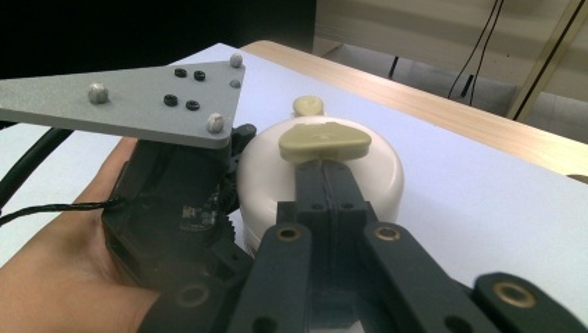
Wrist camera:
the container distance to camera ... 11.8 cm
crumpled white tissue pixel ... crumpled white tissue not visible
cream knob pixel ... (323,140)
